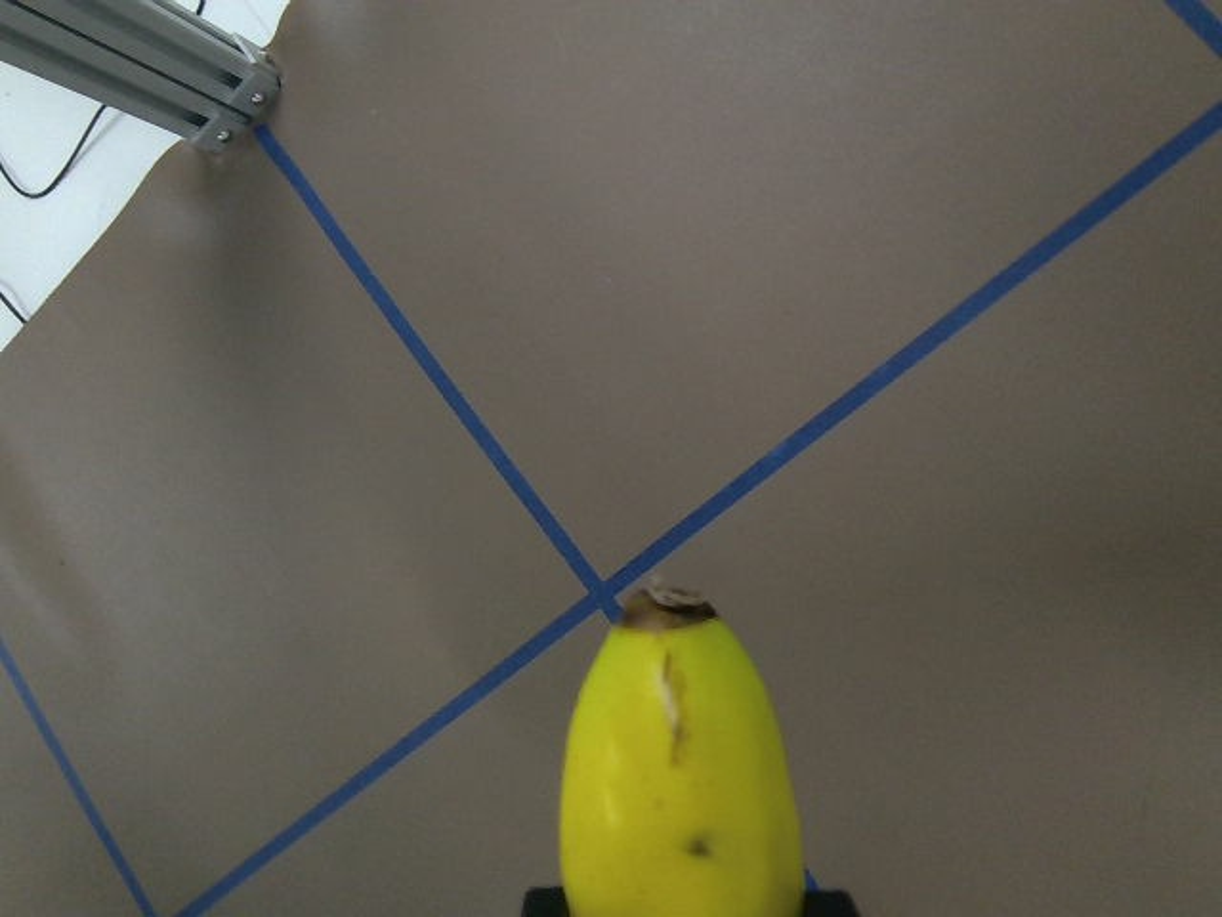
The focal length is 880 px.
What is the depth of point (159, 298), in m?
0.580
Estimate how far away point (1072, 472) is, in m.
0.413
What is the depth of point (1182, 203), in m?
0.396
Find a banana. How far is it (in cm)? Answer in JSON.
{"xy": [676, 793], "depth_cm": 13.3}
